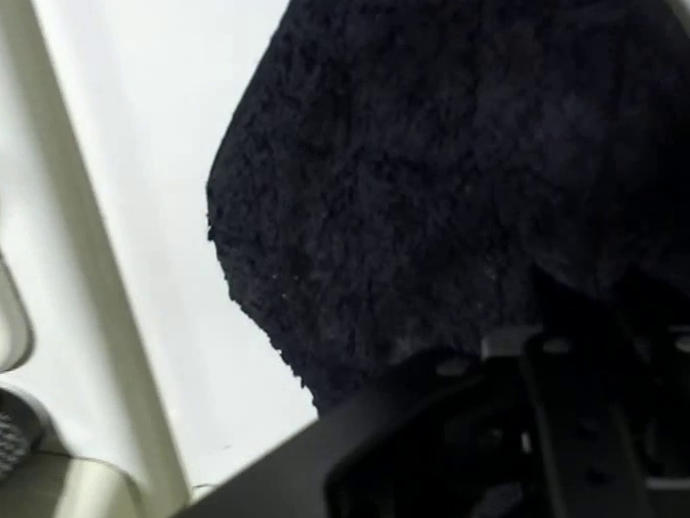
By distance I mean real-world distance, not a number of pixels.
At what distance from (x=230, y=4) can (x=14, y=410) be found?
22.1 cm

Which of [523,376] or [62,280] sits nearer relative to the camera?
[523,376]

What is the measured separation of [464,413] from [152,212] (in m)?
0.182

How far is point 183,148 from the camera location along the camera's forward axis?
25.1 cm

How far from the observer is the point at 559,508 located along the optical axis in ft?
0.266

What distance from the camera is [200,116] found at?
24.1 cm

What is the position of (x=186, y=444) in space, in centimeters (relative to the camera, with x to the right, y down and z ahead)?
(-6.9, 8.3, 35.3)

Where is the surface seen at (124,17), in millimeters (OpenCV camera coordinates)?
(-64, -71, 228)

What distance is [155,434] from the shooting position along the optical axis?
0.353 metres

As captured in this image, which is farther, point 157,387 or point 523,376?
point 157,387

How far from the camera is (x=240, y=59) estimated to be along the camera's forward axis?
224 mm

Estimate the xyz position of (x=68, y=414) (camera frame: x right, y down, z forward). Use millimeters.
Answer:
(-119, 67, 352)

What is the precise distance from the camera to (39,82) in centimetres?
25.1

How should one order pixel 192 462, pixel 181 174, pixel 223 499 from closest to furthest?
pixel 223 499 → pixel 181 174 → pixel 192 462

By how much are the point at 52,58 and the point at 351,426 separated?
0.186 m

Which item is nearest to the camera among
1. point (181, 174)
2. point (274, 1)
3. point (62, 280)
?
point (274, 1)

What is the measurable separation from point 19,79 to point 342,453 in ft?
0.650

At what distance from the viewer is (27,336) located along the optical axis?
327 millimetres

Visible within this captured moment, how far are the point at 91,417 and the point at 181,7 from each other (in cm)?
20.2

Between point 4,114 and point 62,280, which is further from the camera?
point 62,280

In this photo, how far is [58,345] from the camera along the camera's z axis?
0.326 metres

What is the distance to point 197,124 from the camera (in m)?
0.243

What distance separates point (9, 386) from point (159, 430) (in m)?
0.066
